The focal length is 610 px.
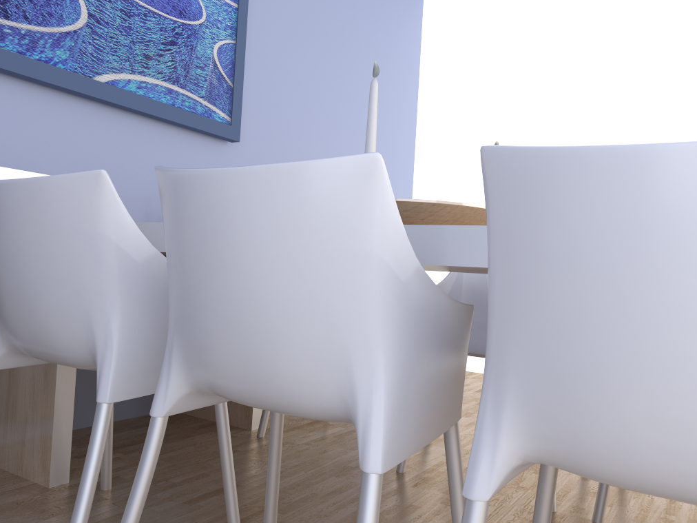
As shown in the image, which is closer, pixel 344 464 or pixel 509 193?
pixel 509 193

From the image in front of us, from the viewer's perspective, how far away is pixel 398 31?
417 centimetres

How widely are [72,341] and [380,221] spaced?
0.71 meters

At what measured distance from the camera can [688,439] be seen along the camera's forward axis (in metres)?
0.60

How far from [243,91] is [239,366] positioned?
7.29ft

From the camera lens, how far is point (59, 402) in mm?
1665

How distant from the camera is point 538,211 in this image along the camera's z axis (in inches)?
26.2

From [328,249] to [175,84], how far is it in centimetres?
190

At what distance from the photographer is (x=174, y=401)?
1048 millimetres

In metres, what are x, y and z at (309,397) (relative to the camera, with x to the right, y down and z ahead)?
(-0.06, 0.20, 0.88)

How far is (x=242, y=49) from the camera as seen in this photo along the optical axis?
2776mm

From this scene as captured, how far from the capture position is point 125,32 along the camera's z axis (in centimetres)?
225

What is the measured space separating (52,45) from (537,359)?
77.3 inches

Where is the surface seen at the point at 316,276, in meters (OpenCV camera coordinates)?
(-0.04, 0.02, 0.84)

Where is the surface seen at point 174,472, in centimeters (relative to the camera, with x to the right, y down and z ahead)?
(-52, 63, 183)

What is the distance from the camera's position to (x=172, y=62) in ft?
8.01

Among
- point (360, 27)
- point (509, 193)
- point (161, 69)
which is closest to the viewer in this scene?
point (509, 193)

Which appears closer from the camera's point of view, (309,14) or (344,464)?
(344,464)

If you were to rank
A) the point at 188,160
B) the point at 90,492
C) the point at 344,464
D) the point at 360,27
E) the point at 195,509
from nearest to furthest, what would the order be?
the point at 90,492
the point at 195,509
the point at 344,464
the point at 188,160
the point at 360,27

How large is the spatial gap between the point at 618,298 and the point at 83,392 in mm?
2098

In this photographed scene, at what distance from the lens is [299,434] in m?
2.33

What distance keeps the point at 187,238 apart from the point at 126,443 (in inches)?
55.9

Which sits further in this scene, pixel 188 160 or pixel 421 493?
pixel 188 160
